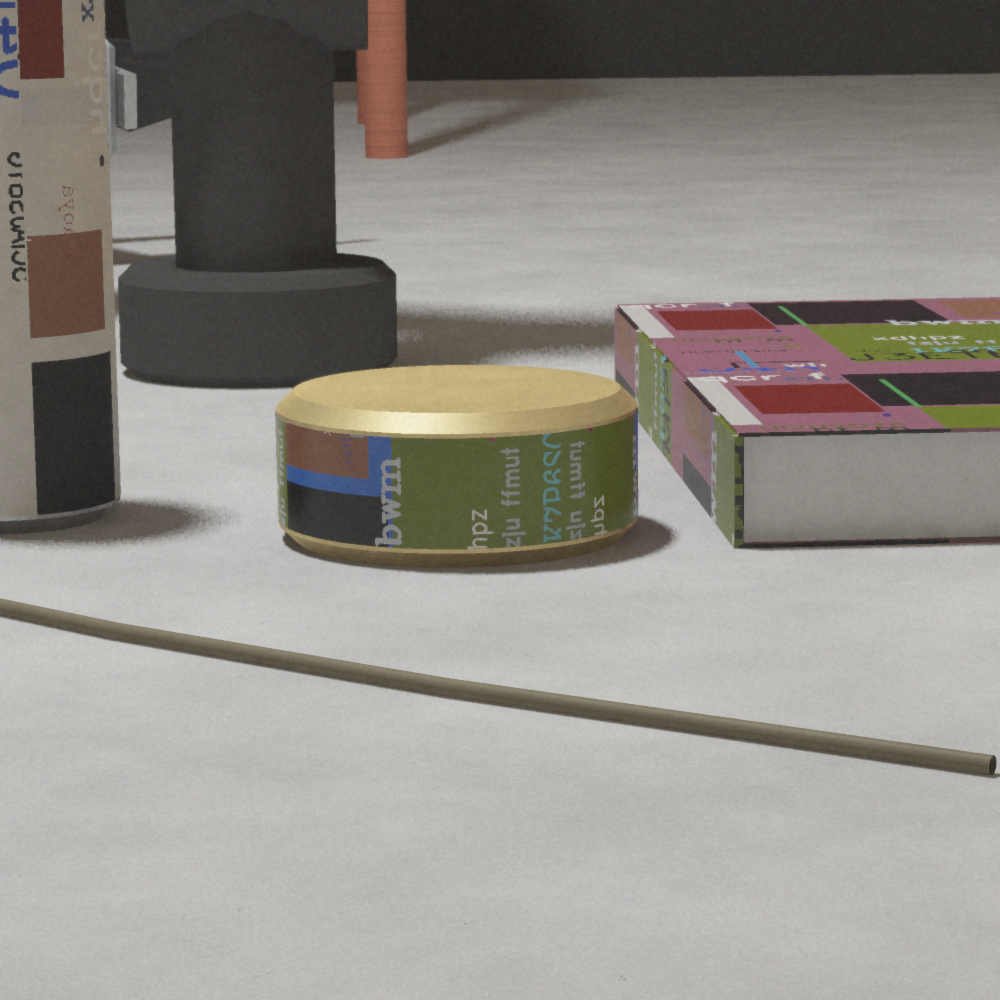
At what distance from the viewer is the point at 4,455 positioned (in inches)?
27.67

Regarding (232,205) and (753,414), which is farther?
(232,205)

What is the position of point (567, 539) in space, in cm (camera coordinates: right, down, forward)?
(1.5, 0.9, 67.0)

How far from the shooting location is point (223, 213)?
947mm

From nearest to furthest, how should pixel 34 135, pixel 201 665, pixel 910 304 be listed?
pixel 201 665 → pixel 34 135 → pixel 910 304

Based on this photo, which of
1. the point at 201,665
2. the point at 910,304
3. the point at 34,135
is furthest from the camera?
the point at 910,304

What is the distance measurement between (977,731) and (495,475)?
6.55 inches

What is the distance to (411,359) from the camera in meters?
1.003

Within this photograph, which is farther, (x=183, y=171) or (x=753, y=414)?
(x=183, y=171)

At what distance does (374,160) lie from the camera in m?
1.929

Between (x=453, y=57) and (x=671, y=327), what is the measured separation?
7.256ft

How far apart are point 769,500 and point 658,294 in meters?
0.502

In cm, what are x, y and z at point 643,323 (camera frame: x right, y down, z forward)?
(4.2, -5.2, 87.7)

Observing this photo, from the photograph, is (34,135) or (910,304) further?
(910,304)

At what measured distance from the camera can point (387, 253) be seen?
1347 mm

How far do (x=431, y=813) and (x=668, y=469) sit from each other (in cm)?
32.0

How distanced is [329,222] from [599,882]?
0.546m

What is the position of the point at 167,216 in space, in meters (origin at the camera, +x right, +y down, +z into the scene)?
(-0.172, -0.147, 1.543)

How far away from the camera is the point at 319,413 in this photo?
2.210ft

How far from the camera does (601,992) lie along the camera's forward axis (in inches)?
15.61

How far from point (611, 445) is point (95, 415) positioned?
12.8 centimetres

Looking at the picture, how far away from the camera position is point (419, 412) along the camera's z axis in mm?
662

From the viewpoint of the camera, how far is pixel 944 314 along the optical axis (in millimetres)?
890
